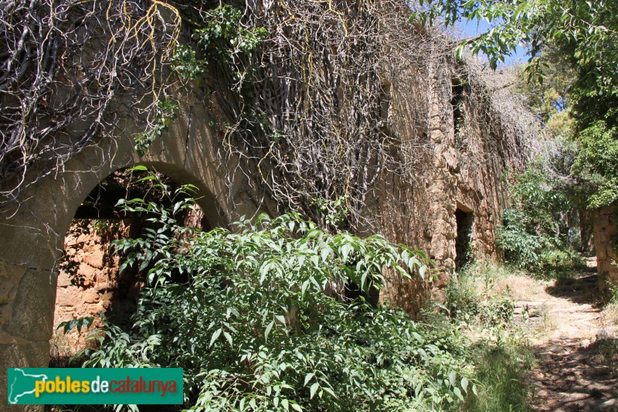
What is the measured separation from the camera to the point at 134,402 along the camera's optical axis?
7.98 ft

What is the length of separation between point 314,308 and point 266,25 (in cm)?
227

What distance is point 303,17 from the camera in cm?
415

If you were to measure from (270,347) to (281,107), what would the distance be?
202cm

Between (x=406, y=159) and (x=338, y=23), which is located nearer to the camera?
(x=338, y=23)

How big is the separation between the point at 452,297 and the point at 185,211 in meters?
3.58

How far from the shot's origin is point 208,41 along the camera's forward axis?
350 centimetres

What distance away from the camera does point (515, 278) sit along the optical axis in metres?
8.25

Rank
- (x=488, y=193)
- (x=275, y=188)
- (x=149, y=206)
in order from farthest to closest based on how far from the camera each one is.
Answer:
(x=488, y=193), (x=275, y=188), (x=149, y=206)

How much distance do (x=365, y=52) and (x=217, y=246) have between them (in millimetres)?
3078

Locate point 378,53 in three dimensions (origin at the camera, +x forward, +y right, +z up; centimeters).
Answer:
(518, 72, 159)

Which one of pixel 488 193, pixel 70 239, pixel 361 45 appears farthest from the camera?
pixel 488 193

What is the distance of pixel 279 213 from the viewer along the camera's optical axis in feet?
13.0

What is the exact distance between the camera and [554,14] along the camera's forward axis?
3850mm

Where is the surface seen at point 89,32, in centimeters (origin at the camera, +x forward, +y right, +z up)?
(285, -126, 100)

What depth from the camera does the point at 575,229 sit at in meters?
15.4

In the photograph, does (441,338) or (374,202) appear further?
(374,202)

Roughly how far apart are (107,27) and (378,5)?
3.15 m

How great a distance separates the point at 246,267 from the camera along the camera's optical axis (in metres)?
2.67

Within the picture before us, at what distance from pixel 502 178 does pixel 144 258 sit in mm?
8566

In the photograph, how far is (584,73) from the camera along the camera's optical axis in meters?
6.09

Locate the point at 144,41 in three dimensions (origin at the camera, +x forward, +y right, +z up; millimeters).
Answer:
(3094, -1026, 1024)

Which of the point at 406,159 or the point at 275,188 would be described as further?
the point at 406,159
